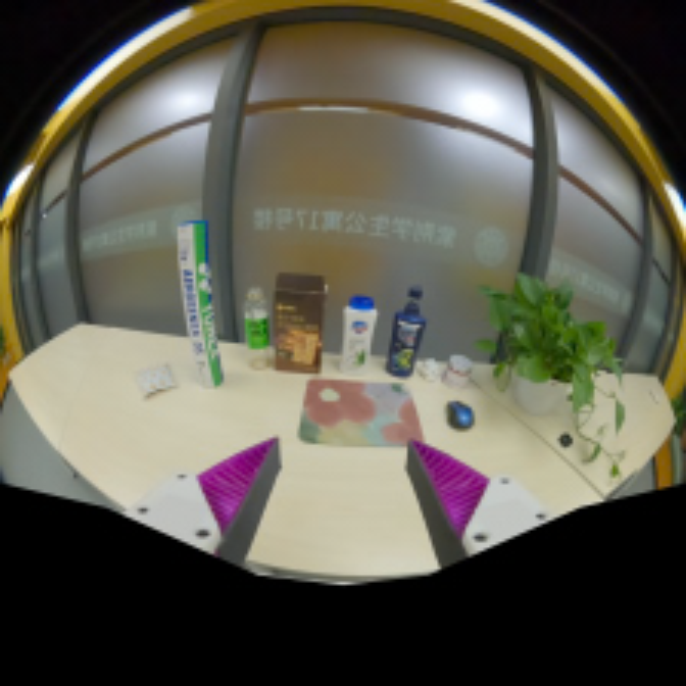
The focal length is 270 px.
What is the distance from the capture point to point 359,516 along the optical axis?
365mm

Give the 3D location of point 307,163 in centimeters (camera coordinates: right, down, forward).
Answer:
(-9.9, -49.5, 62.0)

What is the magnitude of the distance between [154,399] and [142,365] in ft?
0.608

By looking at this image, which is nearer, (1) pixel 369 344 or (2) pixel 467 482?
(2) pixel 467 482

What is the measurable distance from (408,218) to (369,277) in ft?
0.691

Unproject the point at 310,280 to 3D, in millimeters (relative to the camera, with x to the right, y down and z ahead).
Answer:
(-72, -136, 575)

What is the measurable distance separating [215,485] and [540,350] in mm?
657

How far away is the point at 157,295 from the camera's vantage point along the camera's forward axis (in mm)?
814

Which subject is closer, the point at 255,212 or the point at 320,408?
the point at 320,408

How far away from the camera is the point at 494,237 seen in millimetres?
686

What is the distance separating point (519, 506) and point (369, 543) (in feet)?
1.158

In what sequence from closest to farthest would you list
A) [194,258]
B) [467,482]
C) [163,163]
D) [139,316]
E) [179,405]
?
[467,482] → [194,258] → [179,405] → [163,163] → [139,316]

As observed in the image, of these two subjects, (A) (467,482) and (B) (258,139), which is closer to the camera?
(A) (467,482)

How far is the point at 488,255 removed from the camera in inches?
28.24

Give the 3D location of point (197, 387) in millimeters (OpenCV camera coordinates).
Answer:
(-365, 113, 594)

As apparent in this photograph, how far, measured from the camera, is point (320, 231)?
718mm

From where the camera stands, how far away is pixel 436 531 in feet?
0.273

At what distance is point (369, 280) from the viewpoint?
30.86 inches

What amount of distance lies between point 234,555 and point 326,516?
360mm

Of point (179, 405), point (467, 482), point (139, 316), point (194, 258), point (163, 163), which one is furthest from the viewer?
point (139, 316)

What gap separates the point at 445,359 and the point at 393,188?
23.51 inches

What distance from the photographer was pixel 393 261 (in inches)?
29.64

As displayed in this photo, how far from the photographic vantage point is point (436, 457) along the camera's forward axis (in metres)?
0.128
